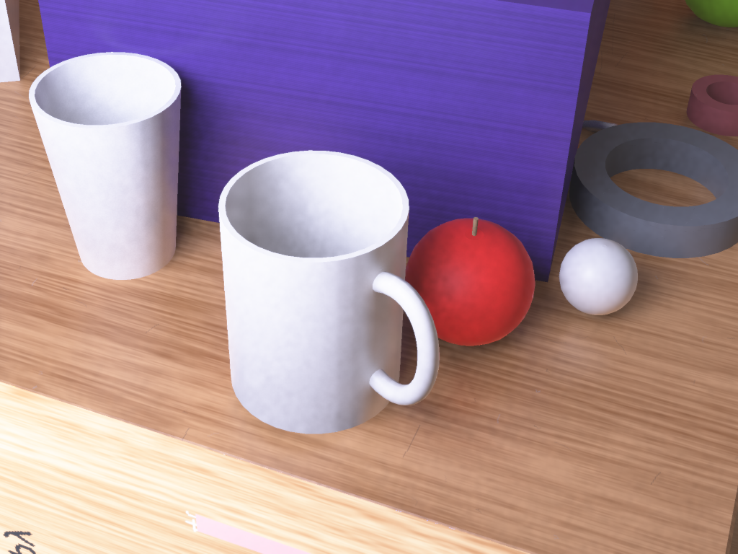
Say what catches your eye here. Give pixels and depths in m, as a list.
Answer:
- ball (598,276): 0.615 m

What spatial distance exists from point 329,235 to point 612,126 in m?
0.251

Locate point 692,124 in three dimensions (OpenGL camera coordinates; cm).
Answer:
(22.7, 10.7, -80.3)

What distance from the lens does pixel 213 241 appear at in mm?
687

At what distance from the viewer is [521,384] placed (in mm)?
600

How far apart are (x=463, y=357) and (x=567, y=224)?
0.141 metres

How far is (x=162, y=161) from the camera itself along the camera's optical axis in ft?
2.016

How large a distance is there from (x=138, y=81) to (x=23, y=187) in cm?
13.2

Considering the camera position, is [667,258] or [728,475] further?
[667,258]

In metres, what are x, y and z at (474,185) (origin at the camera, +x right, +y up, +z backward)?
(0.059, 0.051, -0.636)

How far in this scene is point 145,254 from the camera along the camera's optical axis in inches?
25.55

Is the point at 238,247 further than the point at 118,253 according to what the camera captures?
No

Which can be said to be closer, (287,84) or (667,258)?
(287,84)

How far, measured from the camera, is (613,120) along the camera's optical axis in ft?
2.638

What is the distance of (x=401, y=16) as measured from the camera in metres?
0.584

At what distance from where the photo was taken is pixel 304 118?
638 millimetres

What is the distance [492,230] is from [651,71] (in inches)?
12.91

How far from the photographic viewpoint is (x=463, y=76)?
596 mm
